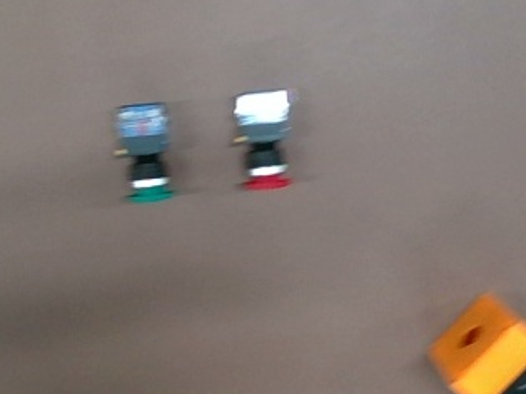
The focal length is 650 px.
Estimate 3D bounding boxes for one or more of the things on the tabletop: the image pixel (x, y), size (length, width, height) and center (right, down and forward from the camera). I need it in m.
- small bottle with green base: [141, 129], [0.077, 0.040, 0.028], [-0.095, -0.037, 0.529] m
- small bottle with red base: [263, 119], [0.077, 0.043, 0.026], [0.000, -0.047, 0.530] m

